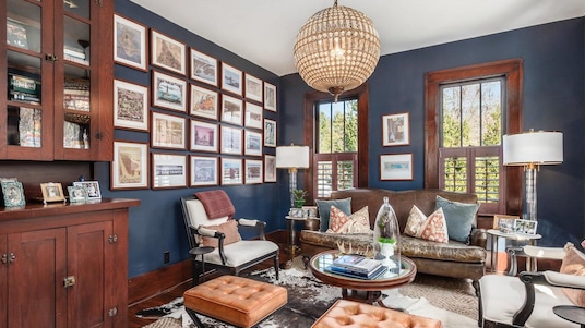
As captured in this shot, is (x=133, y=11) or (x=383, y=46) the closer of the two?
(x=133, y=11)

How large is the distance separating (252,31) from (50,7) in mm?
2134

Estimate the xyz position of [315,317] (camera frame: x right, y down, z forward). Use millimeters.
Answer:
(199, 1320, 2581)

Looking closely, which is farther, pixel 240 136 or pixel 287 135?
pixel 287 135

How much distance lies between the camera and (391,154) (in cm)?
457

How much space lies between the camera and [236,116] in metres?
4.49

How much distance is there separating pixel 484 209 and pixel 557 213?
734mm

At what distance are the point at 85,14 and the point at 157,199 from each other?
182cm

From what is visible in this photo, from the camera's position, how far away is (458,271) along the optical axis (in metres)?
3.11

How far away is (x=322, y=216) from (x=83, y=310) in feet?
9.21

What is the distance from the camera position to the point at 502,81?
4.06m

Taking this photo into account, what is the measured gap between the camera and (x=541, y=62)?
379 cm

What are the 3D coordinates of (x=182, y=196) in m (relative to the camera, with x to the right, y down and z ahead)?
(-1.31, 0.39, 3.64)

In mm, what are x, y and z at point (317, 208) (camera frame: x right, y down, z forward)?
(374, 693, 4697)

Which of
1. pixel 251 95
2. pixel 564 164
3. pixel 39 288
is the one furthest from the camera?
pixel 251 95

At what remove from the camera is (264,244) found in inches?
133

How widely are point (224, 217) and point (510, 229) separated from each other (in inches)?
126

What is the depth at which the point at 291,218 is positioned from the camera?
4342 millimetres

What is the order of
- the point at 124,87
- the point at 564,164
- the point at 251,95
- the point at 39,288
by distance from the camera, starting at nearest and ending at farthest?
1. the point at 39,288
2. the point at 124,87
3. the point at 564,164
4. the point at 251,95

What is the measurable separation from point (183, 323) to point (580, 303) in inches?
106

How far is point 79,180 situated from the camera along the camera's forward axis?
8.55 ft

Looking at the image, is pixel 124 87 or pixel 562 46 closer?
pixel 124 87

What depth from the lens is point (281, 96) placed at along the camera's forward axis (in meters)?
5.50
